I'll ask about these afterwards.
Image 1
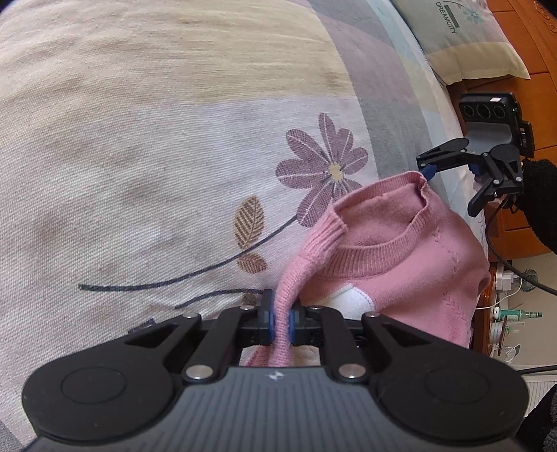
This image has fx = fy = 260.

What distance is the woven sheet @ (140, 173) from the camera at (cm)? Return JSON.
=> {"value_cm": 11.0}
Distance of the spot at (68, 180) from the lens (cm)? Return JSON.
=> {"value_cm": 8.7}
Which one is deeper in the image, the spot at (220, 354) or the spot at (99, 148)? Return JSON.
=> {"value": "spot at (99, 148)"}
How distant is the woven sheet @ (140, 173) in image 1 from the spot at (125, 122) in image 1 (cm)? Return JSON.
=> {"value_cm": 2.9}
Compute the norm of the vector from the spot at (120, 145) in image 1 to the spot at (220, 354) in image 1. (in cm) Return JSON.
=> {"value_cm": 10.4}
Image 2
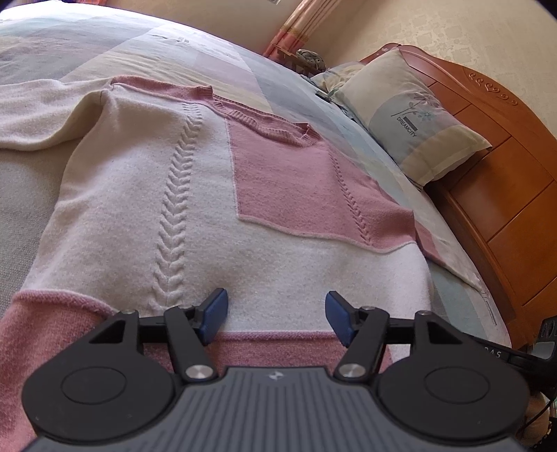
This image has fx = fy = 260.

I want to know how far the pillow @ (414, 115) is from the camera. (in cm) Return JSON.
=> {"value_cm": 77.8}
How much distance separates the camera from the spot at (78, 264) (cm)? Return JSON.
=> {"value_cm": 10.8}
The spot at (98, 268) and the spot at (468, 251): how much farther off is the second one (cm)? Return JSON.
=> {"value_cm": 58.9}
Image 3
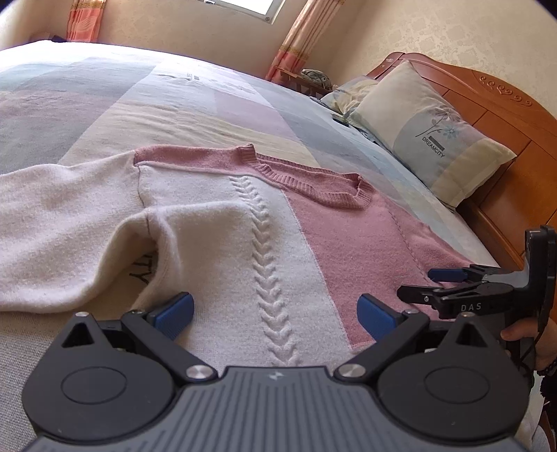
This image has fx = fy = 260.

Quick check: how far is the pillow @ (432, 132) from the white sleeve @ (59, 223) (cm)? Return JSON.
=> {"value_cm": 100.8}
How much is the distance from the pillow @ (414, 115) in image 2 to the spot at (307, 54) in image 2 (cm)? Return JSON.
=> {"value_cm": 117.8}
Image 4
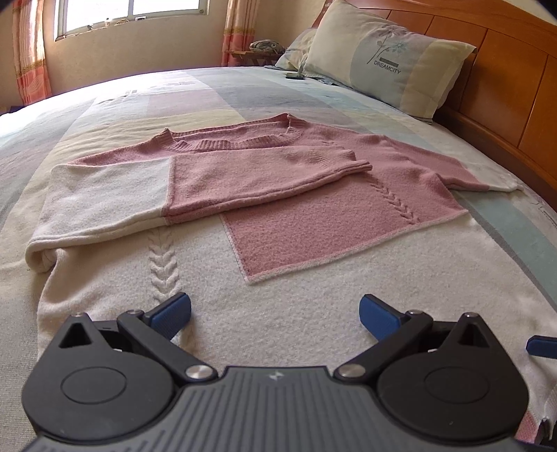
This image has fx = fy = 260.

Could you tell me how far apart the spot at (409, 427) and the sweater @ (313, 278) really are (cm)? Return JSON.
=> {"value_cm": 13.6}
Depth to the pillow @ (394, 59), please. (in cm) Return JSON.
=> {"value_cm": 63.7}
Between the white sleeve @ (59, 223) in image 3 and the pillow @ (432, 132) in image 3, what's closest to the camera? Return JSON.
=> {"value": "white sleeve"}
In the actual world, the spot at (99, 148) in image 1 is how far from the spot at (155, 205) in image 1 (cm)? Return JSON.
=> {"value_cm": 4.2}
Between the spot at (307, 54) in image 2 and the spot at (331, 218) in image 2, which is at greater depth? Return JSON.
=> {"value": "spot at (307, 54) in image 2"}
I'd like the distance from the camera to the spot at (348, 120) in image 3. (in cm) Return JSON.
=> {"value_cm": 115.7}
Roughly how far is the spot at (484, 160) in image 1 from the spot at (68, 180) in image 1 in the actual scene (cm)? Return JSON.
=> {"value_cm": 38.9}
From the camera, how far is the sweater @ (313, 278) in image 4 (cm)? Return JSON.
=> {"value_cm": 17.4}
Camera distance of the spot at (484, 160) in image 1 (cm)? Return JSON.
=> {"value_cm": 23.5}
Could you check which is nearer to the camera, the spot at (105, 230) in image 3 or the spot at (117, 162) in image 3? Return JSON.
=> {"value": "spot at (105, 230) in image 3"}
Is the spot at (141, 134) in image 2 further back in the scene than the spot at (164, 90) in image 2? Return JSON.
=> {"value": false}
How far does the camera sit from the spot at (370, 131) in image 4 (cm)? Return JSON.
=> {"value_cm": 45.4}
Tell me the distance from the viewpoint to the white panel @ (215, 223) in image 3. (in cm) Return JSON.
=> {"value_cm": 18.7}
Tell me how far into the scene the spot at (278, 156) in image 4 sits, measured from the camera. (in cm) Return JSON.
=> {"value_cm": 29.9}
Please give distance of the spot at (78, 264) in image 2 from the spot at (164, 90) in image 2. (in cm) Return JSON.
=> {"value_cm": 28.6}
